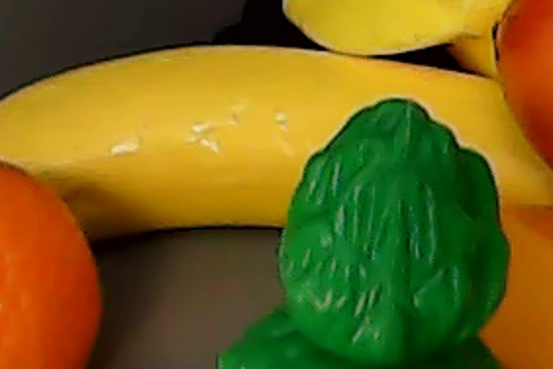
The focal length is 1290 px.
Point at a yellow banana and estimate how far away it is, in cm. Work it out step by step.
Position in the image: (185, 138)
Edge pixels: (263, 47), (272, 224)
Span in pixels = sqrt((272 - 263)^2 + (224 - 47)^2) = 177 px
Actual span ≈ 3.7 cm
Distance = focal length * actual span / span in pixels = 1290 * 3.7 / 177 = 27.0 cm
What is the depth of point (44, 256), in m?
0.207
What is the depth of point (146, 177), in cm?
26.6
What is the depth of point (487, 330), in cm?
20.0
